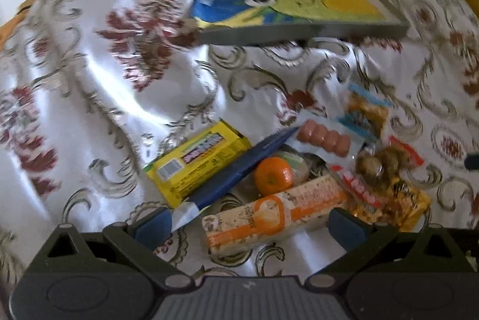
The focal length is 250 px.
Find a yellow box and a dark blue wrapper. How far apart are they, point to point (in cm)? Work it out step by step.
Yellow box: pixel (199, 162), depth ≈ 24.9 cm
Dark blue wrapper: pixel (245, 165), depth ≈ 24.4 cm
Difference in the image plane ≈ 4.8 cm
Depth difference = 24.9 - 24.4 = 0.5 cm
Total distance = √(difference in the image plane² + depth difference²) = √(4.8² + 0.5²) = 4.8 cm
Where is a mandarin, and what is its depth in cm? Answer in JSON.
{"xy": [274, 176], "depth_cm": 21.3}
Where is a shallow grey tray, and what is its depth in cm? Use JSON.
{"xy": [301, 32], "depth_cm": 31.3}
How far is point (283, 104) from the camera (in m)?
0.299
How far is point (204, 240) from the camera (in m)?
0.211
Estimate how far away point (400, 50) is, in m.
0.304
